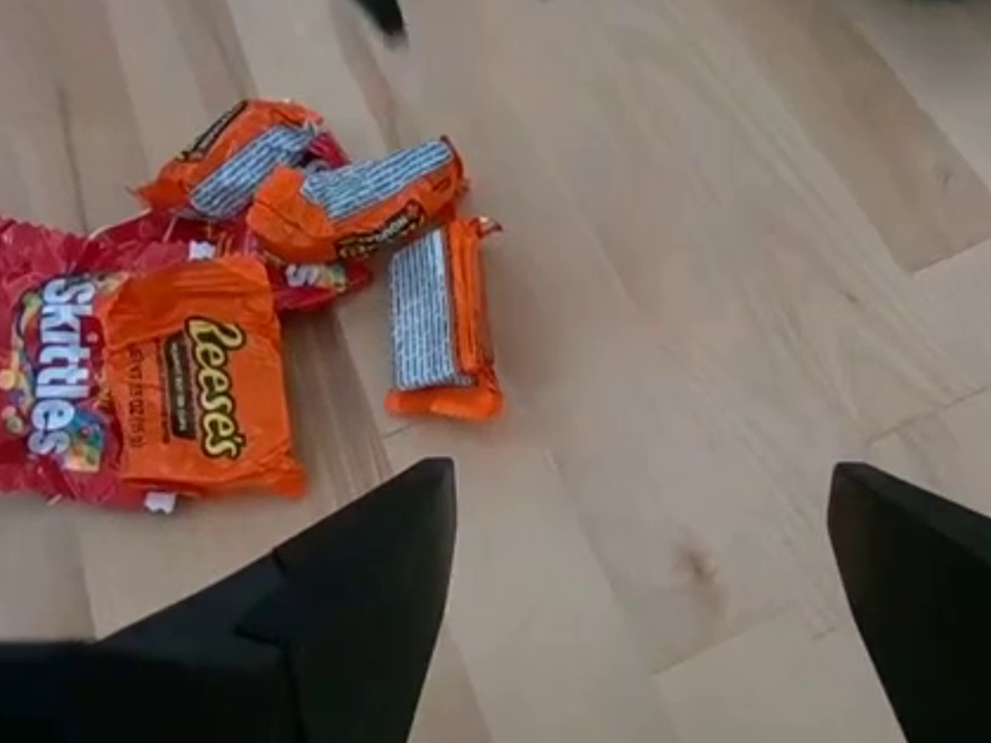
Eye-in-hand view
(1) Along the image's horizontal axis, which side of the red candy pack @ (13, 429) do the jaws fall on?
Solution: right
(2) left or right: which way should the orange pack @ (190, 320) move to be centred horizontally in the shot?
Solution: right
